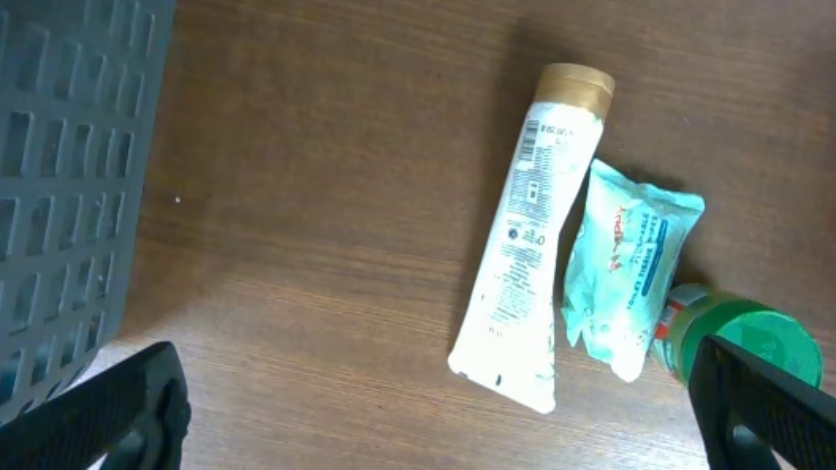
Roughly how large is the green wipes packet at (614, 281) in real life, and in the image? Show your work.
Physical size: about 11.6 cm
Edge pixels: (589, 353), (648, 184)
Size in the image = sqrt((648 - 589)^2 + (353 - 184)^2) = 179 px
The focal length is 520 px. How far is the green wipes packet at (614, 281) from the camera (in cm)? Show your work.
Depth = focal length * physical size / size in the image = 520 * 11.6 / 179 = 33.7 cm
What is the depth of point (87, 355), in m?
0.306
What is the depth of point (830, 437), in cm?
6.1
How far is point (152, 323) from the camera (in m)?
0.351
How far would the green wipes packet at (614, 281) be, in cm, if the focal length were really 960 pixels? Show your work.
Depth = focal length * physical size / size in the image = 960 * 11.6 / 179 = 62.2 cm
